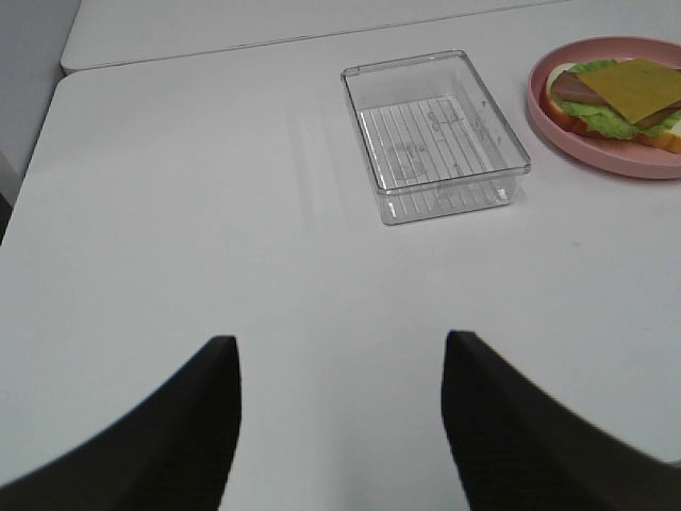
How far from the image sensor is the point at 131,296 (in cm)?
44.0

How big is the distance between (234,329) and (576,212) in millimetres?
312

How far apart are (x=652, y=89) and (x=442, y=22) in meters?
0.284

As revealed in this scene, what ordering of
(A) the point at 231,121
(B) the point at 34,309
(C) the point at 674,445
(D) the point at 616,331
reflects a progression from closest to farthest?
(C) the point at 674,445
(D) the point at 616,331
(B) the point at 34,309
(A) the point at 231,121

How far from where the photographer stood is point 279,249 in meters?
0.463

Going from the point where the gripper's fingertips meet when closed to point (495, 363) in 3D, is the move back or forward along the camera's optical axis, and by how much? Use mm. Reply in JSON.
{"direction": "back", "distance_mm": 20}

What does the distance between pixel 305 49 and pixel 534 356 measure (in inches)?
18.67

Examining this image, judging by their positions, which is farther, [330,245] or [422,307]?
[330,245]

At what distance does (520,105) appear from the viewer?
0.572 meters

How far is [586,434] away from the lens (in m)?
0.077

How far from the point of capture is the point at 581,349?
382 millimetres

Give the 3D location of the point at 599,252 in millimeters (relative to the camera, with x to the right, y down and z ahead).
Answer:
(216, 17, 438)

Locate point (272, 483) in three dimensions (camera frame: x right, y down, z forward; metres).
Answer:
(-0.042, 0.160, 0.336)

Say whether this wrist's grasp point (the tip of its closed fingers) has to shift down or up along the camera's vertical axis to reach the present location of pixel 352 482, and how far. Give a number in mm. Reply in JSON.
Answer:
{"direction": "down", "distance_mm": 126}

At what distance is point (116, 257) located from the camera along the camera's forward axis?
470 mm

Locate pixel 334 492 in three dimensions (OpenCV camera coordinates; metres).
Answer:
(-0.003, 0.162, 0.330)

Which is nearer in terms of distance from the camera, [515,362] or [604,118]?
[515,362]

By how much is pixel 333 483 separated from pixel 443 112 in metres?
0.393

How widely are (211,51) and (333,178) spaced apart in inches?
11.60

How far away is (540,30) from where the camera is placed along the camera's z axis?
2.187ft

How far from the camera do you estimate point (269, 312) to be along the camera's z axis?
0.421 meters

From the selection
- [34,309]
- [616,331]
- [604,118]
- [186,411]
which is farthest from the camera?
[604,118]

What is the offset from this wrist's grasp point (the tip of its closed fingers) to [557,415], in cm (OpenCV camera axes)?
(3.4, -0.3, -3.8)

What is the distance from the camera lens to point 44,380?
395mm

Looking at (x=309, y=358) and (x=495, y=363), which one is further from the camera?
(x=309, y=358)

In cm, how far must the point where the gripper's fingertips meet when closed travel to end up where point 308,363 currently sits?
27.7

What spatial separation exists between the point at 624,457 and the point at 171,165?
20.87 inches
